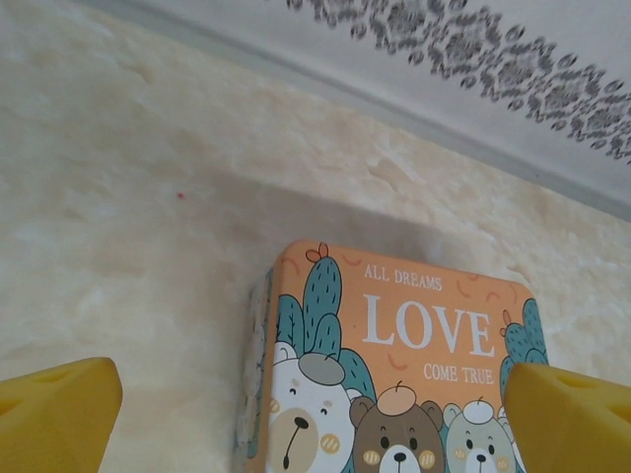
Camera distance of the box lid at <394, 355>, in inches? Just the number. 7.8
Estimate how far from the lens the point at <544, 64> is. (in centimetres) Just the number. 34.5
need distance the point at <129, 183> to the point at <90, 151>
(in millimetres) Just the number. 33
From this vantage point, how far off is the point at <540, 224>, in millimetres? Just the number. 399
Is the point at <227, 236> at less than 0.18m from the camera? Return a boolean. false
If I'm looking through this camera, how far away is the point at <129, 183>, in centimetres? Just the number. 25.4
